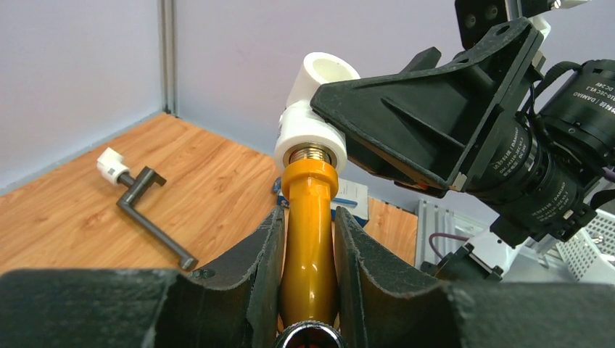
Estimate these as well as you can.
<question>For the log: distance between the surface at (275, 55) and the surface at (18, 222)?</question>
<answer>Roughly 22.1 inches.</answer>
<question>More than 38 inches between the camera and the surface at (275, 55)? Yes or no?</question>
<answer>No.</answer>
<question>distance camera the surface at (394, 56)</question>
<answer>Roughly 25.1 inches.</answer>
<question>Need depth of the surface at (18, 222) from the camera.</question>
<answer>Roughly 19.2 inches.</answer>
<question>which one is more distant the surface at (347, 21) or the surface at (251, 153)</question>
<answer>The surface at (251, 153).</answer>
<question>Report the depth value at the surface at (95, 187).</question>
<answer>Roughly 22.7 inches.</answer>
<question>Could you tell me how far apart the surface at (251, 153) and the surface at (295, 215) really are?</question>
<answer>Roughly 26.3 inches.</answer>
<question>How far from the camera would you say the surface at (295, 215) is?</question>
<answer>Roughly 5.2 inches.</answer>
